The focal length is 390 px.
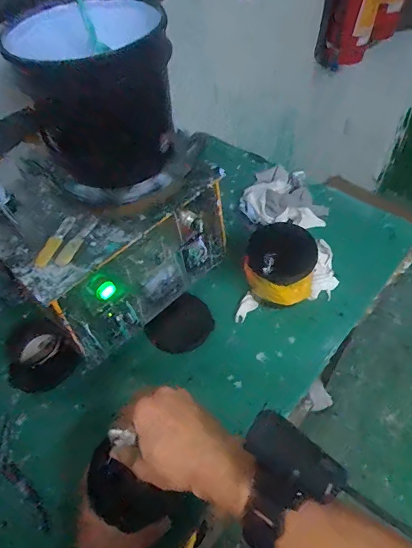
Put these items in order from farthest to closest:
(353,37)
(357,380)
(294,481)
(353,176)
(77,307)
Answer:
(353,176) → (357,380) → (353,37) → (77,307) → (294,481)

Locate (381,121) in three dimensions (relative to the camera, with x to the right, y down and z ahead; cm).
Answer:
(77.5, -67.4, 169.9)

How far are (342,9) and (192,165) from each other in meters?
1.004

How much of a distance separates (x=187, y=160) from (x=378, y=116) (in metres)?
1.453

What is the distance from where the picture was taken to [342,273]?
76.1cm

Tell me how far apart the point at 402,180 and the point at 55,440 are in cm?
182.7

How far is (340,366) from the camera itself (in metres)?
1.434

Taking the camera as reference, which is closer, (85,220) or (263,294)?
(85,220)

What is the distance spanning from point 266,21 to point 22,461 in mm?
1175

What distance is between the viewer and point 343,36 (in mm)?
1230

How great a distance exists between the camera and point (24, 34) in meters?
0.441

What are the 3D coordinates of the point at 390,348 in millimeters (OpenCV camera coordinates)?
(745, 300, 1556)

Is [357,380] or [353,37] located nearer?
[353,37]

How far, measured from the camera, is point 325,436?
4.357 ft

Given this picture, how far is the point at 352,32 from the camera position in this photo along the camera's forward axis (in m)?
1.211

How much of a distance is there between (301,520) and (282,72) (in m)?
1.270

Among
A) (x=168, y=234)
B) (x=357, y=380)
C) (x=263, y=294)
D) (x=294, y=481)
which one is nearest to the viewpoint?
(x=294, y=481)

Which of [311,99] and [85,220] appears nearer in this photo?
[85,220]

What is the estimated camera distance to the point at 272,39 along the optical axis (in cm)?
111.0

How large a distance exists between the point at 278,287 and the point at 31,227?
40.4 centimetres

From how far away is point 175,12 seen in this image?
83.5 centimetres

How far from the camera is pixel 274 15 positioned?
1.058 metres

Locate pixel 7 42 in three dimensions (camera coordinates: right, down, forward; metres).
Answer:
(-0.219, -0.256, 0.426)
